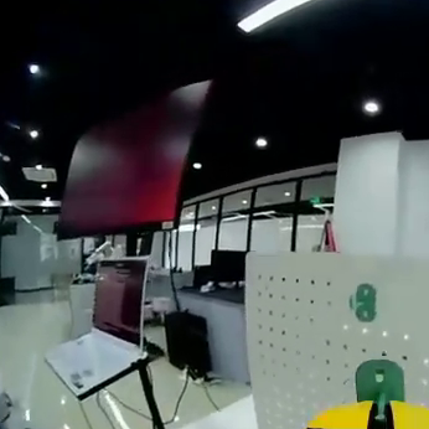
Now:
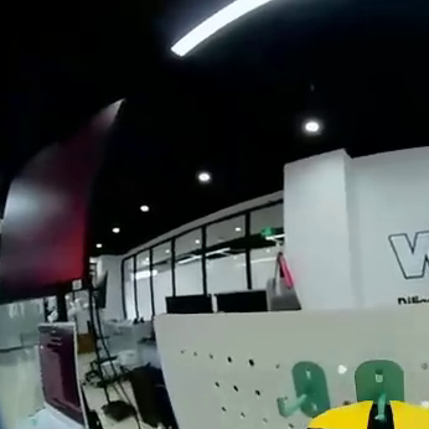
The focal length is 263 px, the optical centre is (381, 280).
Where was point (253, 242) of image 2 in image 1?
[301, 208]
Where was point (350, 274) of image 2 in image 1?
[391, 250]
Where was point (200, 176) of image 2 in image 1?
[257, 141]
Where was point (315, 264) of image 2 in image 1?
[360, 237]
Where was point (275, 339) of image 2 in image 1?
[350, 267]
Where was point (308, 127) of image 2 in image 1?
[367, 107]
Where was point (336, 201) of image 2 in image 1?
[387, 180]
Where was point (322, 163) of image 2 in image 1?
[378, 142]
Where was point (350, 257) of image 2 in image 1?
[394, 234]
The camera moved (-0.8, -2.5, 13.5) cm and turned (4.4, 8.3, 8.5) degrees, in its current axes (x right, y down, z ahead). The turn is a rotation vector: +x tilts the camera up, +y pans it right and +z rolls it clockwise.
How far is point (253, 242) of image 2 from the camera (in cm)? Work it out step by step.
Match in image 1: (301, 208)
Lens distortion: too large to triangulate
Depth: about 344.8 cm
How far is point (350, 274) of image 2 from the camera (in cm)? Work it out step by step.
Match in image 1: (391, 250)
Lens distortion: small
With the camera's turn undone = (391, 250) rotated by (-4.4, -8.3, -8.5) degrees = (350, 272)
Disparity in y = 272 - 274 = -2 px, too small to triangulate
Depth: about 244.3 cm
